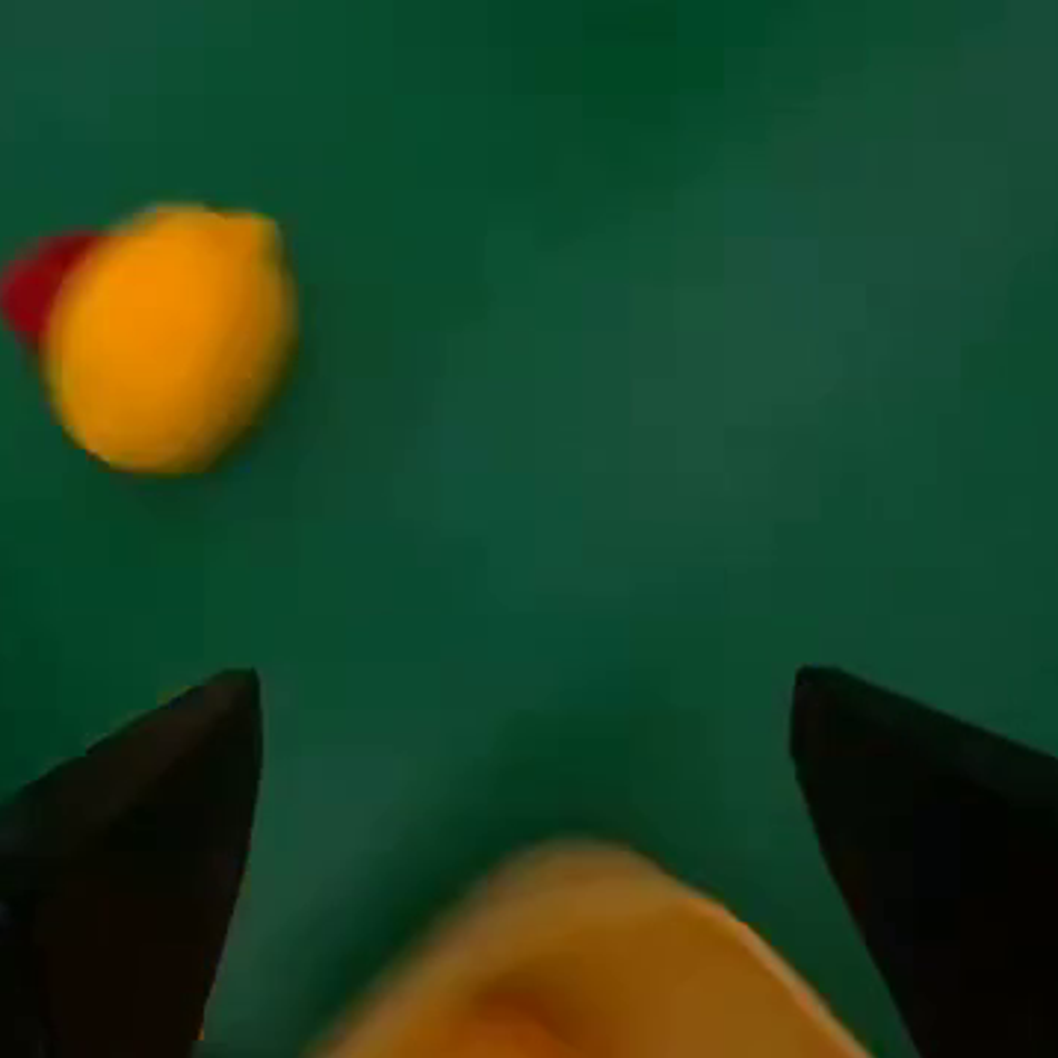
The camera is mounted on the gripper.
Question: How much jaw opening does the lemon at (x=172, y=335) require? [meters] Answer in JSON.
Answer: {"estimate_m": 0.067}

